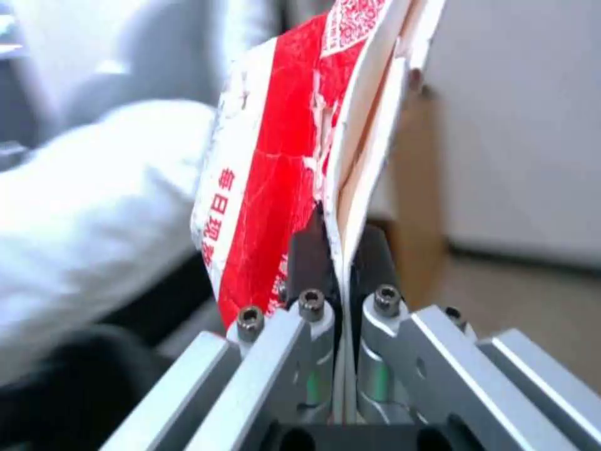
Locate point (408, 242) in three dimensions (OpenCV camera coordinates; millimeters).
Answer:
(284, 29, 827)

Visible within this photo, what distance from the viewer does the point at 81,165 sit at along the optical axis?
2.078 ft

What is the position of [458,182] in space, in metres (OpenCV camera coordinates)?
(0.469, -0.103, 0.922)

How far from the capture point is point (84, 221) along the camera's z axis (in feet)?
2.02

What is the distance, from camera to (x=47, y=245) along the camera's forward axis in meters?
0.57

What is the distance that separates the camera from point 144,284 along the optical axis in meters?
0.72

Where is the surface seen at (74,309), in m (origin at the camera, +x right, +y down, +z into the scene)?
(-0.459, 0.123, 0.607)

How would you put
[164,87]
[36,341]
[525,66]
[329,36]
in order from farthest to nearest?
[164,87], [525,66], [36,341], [329,36]

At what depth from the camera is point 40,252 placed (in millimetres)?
561

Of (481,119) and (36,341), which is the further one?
(481,119)

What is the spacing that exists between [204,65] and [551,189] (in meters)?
1.02

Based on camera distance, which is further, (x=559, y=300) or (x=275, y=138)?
(x=559, y=300)

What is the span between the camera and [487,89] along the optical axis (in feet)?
2.60

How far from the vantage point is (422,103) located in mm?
867

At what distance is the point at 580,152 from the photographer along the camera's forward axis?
28.51 inches

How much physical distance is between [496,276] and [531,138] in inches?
11.43

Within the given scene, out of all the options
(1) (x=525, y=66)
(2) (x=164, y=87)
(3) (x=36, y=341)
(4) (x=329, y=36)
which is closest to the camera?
(4) (x=329, y=36)

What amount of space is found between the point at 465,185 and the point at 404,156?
0.850 feet

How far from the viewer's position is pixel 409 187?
82.1 centimetres

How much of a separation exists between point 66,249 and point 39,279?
0.184ft

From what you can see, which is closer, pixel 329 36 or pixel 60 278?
pixel 329 36

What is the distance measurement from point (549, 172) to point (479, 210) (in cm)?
18.3

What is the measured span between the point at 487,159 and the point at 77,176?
1.01 metres
